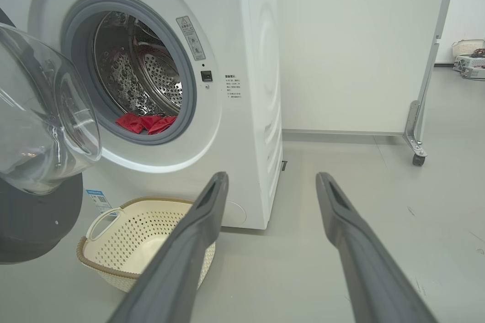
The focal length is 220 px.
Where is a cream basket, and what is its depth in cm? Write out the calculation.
Location: (118, 252)
Edge pixels: (98, 273), (154, 197)
Size in pixels = sqrt((154 - 98)**2 + (273 - 197)**2) = 94 px
Real size ~ 23.9 cm
Distance = focal length * real size / size in pixels = 220 * 23.9 / 94 = 55.9 cm
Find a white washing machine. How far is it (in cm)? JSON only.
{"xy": [184, 70], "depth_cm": 45.8}
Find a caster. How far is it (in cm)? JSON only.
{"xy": [418, 160], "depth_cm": 91.9}
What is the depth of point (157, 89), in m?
0.786
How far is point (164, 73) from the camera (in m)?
0.777
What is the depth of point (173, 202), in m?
0.634
